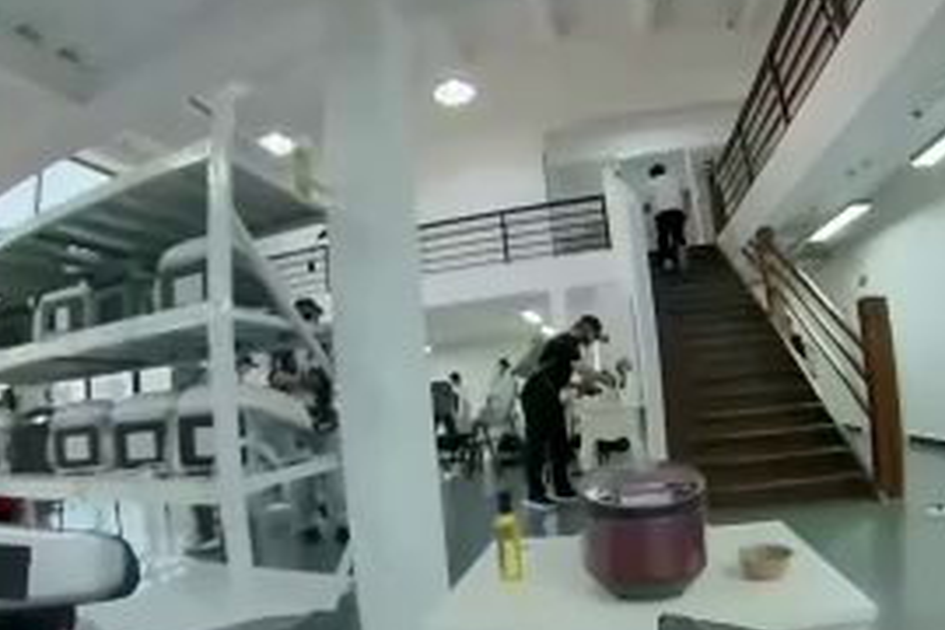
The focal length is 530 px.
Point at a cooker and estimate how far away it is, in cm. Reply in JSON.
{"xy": [645, 530], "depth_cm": 87.4}
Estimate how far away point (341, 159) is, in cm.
159.3
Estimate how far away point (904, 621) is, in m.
1.469
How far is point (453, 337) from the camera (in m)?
8.110
